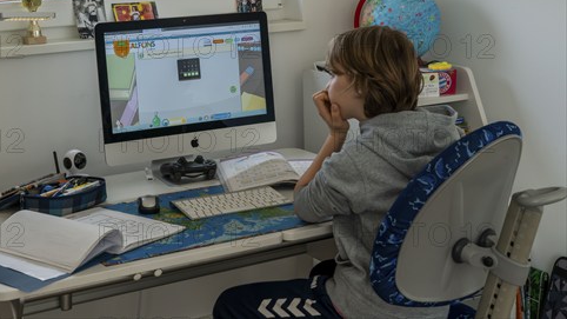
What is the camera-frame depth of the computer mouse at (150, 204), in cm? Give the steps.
Opposite edges: (137, 205), (159, 205)
Actual size across the line of sight ≈ 5.6 cm
Size in the image = 159 − 137 = 22 px
Focal length ≈ 860 px
Distance = focal length × actual size ÷ size in the image = 860 × 5.6 ÷ 22 = 218.9 cm
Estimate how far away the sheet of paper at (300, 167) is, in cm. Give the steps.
Opposite edges: (288, 162), (312, 162)
Actual size across the line of sight ≈ 7.1 cm
Size in the image = 312 − 288 = 24 px
Distance = focal length × actual size ÷ size in the image = 860 × 7.1 ÷ 24 = 254.4 cm
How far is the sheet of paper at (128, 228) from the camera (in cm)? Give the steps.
Opposite edges: (69, 215), (169, 236)
Actual size across the line of sight ≈ 24.7 cm
Size in the image = √((169 − 69)² + (236 − 215)²) = 102 px
Distance = focal length × actual size ÷ size in the image = 860 × 24.7 ÷ 102 = 208.3 cm
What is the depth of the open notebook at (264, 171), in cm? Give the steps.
Opposite edges: (217, 175), (311, 163)
Actual size across the line of sight ≈ 26.6 cm
Size in the image = √((311 − 217)² + (175 − 163)²) = 95 px
Distance = focal length × actual size ÷ size in the image = 860 × 26.6 ÷ 95 = 240.8 cm
